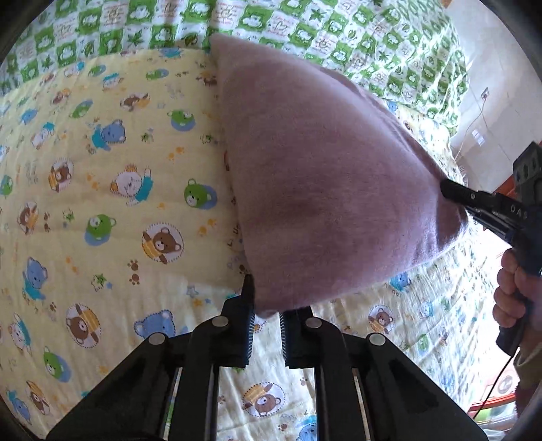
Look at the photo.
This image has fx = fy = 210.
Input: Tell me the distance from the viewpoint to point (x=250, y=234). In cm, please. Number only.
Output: 11.4
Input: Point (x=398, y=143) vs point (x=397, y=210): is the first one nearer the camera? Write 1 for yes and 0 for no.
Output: 0
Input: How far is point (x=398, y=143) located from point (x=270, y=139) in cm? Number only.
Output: 10.9
